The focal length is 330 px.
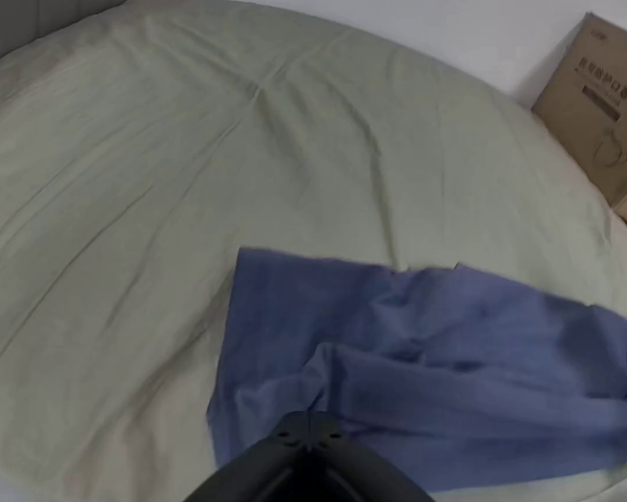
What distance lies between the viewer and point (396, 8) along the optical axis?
87.3cm

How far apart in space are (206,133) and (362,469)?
0.327 m

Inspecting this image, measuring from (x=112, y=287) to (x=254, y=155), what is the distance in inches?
7.23

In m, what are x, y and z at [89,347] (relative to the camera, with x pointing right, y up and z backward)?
(-0.132, -0.055, -0.160)

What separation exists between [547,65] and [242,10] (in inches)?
42.70

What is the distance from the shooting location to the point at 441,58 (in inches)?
38.77

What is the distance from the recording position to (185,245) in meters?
0.225

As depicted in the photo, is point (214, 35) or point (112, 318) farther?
point (214, 35)

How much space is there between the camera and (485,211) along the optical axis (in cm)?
37.2

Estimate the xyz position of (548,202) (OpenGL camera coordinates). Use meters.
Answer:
(0.403, 0.090, -0.476)

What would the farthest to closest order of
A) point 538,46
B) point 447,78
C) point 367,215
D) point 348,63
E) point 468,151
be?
point 538,46 > point 447,78 > point 348,63 > point 468,151 > point 367,215

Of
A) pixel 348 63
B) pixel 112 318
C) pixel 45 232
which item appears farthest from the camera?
pixel 348 63

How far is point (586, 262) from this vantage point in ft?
1.297

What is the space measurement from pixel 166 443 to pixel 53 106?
15.41 inches

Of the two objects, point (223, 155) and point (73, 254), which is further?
point (223, 155)

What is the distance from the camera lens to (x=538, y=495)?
0.551 feet

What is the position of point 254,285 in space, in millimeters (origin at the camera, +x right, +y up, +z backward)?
(-35, -20, -195)

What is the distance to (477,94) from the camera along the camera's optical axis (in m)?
0.797

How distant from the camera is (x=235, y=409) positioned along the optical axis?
15.7 cm

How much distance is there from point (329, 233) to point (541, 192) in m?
0.454

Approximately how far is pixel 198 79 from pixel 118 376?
39.0cm

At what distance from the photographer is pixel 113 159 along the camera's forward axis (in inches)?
10.28

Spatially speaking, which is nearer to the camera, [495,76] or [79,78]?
[79,78]
